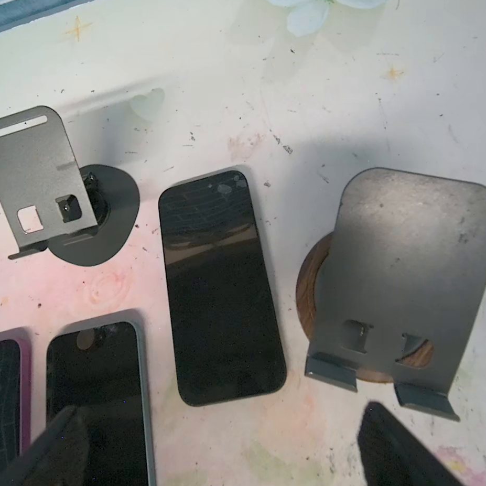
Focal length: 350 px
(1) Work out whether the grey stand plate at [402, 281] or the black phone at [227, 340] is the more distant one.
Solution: That's the black phone.
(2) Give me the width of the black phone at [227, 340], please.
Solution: The black phone at [227, 340]: about 0.072 m.
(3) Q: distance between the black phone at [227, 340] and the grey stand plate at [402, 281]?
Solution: roughly 0.116 m
